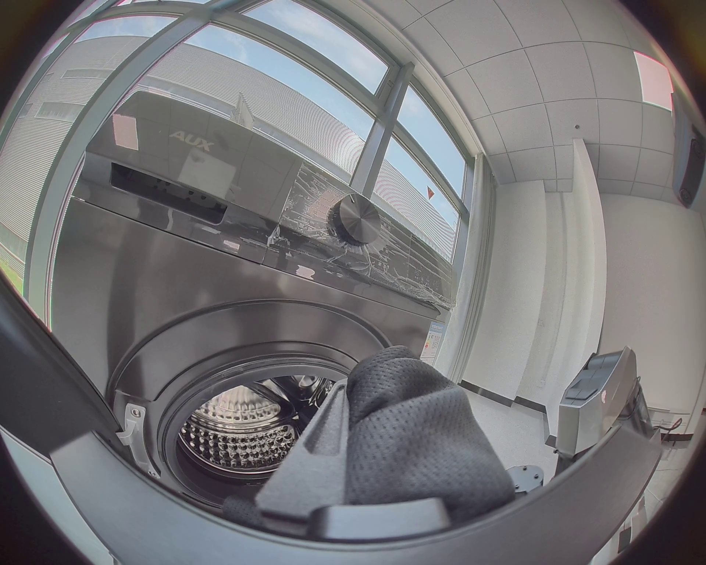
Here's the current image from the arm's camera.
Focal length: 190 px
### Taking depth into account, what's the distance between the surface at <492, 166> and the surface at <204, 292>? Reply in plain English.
The surface at <492, 166> and the surface at <204, 292> are 3.08 metres apart.

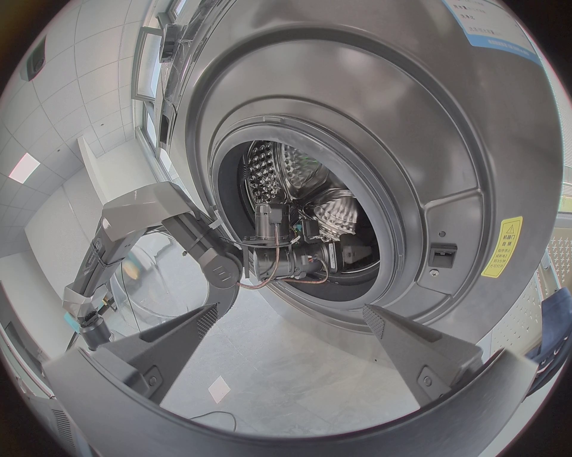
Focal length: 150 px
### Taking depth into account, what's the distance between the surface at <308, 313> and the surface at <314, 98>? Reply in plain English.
The surface at <308, 313> and the surface at <314, 98> are 0.39 metres apart.

